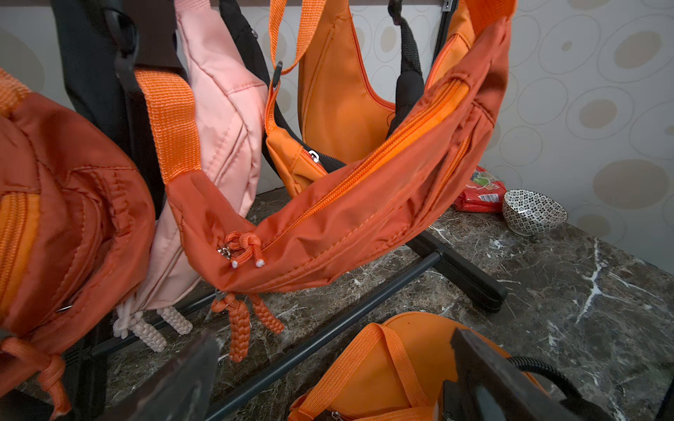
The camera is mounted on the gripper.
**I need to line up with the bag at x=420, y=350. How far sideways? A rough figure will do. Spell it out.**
right by twelve centimetres

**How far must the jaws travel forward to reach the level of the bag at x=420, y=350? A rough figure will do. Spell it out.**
fifteen centimetres

